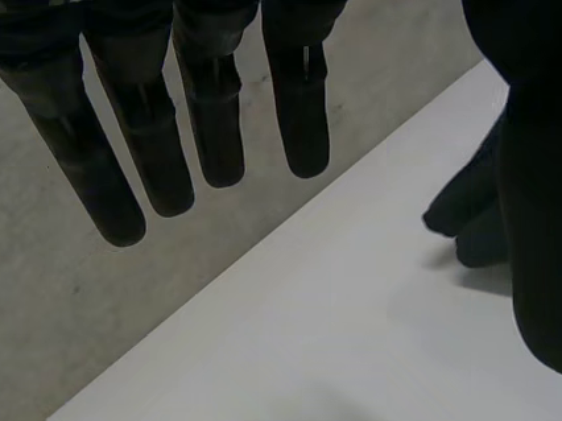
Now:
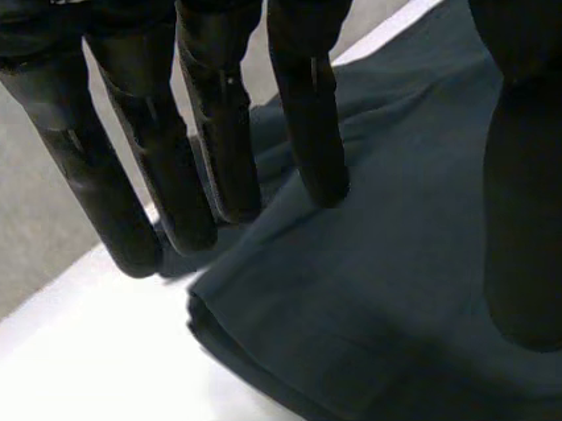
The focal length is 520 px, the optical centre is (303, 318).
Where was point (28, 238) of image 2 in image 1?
[40, 363]
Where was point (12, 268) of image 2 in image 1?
[23, 395]
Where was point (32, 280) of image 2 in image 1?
[43, 406]
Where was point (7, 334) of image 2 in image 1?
out of view
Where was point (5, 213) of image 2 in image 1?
[18, 339]
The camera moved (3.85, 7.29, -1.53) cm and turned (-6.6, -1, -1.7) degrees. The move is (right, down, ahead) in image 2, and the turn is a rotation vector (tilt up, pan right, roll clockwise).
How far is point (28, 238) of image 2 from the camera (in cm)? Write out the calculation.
In image 1: (40, 363)
Lens distortion: small
With the camera's turn undone = (40, 363) rotated by (6.6, 1, 1.7) degrees = (52, 295)
Parallax in y = 295 - 238 = 57 px
Pixels from centre = 295 - 318 = -23 px
Depth = (focal length * move down - pixels from centre * move ahead) / parallax = (520 * 7.29 - (-23) * (-1.53)) / 57 = (3790.8 - 35.19) / 57 = 3755.61 / 57 = 65.9 cm
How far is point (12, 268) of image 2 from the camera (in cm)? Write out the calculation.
In image 1: (23, 395)
Lens distortion: small
With the camera's turn undone = (23, 395) rotated by (6.6, 1, 1.7) degrees = (36, 326)
Parallax in y = 326 - 268 = 58 px
Pixels from centre = 326 - 318 = 8 px
Depth = (focal length * move down - pixels from centre * move ahead) / parallax = (520 * 7.29 - 8 * (-1.53)) / 58 = (3790.8 - (-12.24)) / 58 = 3803.04 / 58 = 65.6 cm
